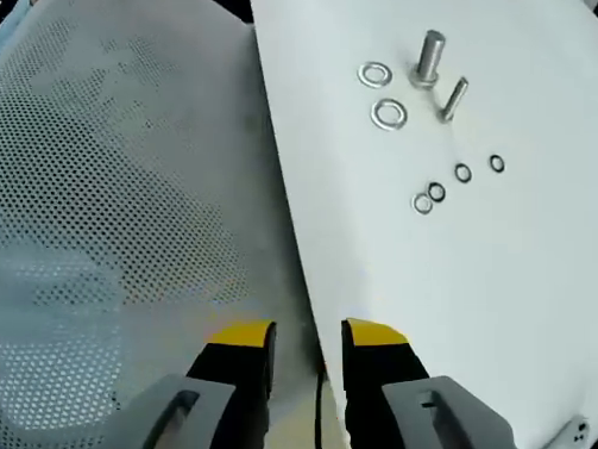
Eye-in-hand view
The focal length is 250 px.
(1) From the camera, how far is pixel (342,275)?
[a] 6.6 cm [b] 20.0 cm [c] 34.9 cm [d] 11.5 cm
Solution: b
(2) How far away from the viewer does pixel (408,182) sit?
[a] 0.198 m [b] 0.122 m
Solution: a
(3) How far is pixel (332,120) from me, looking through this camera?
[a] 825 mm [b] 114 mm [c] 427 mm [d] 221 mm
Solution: d
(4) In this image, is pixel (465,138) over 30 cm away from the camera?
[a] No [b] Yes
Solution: a
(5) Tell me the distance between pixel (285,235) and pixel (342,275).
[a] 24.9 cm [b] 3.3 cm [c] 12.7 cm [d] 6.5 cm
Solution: d
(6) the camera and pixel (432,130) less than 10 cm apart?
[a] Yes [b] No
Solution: b
